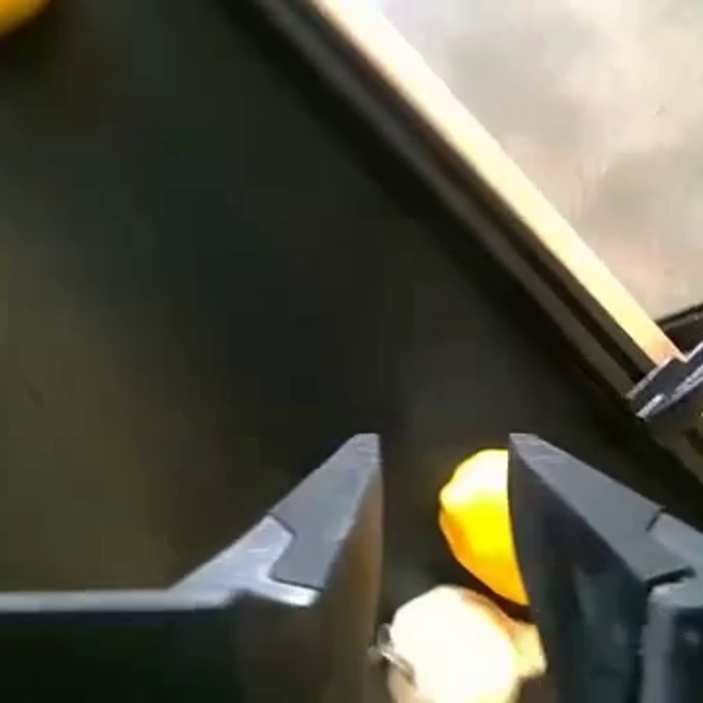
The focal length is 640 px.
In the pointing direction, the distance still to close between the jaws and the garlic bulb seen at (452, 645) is 6.0 centimeters.
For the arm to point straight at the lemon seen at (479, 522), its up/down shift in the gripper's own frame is 7.2 centimeters down.
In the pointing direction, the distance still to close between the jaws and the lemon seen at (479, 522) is 8.3 centimeters.
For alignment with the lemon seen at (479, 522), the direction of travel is right.
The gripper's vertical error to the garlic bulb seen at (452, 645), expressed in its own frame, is 10.2 centimeters down.
